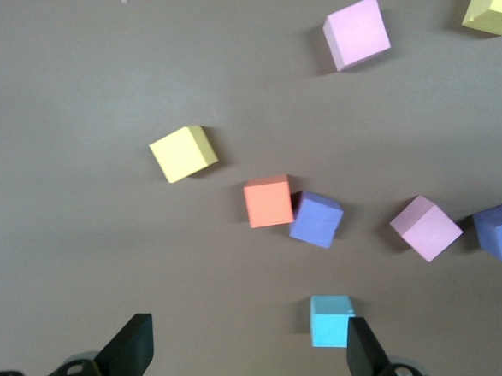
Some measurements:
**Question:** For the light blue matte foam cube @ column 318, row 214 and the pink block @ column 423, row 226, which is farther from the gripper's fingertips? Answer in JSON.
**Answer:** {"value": "pink block"}

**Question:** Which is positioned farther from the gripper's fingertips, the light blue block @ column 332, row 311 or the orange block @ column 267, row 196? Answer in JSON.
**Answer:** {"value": "light blue block"}

